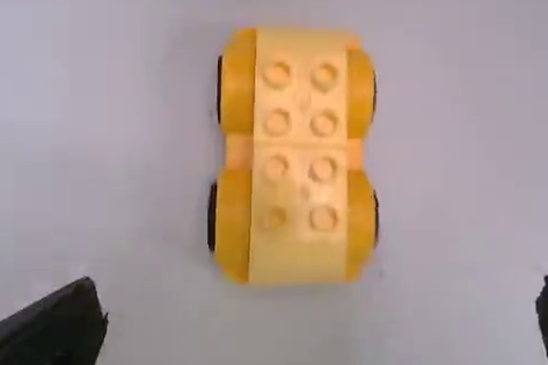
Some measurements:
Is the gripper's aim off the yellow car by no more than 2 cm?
Yep
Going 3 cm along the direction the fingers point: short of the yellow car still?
Yep
